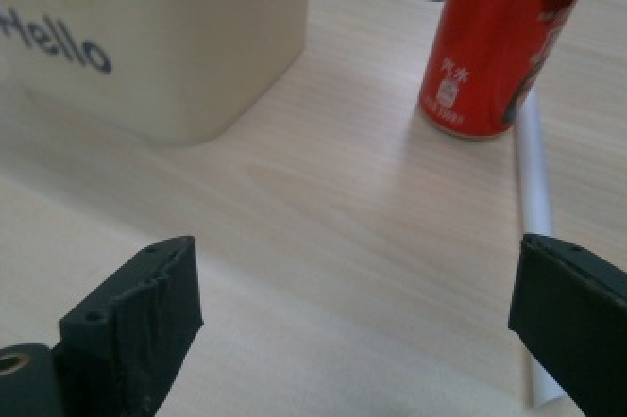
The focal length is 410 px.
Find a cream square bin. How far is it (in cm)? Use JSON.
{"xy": [161, 65], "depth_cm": 17.8}
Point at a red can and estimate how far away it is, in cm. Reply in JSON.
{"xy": [495, 33], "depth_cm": 18.3}
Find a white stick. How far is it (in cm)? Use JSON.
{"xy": [537, 217], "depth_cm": 19.2}
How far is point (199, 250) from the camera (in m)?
0.179
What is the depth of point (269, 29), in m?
0.221
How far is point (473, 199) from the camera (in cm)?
20.5
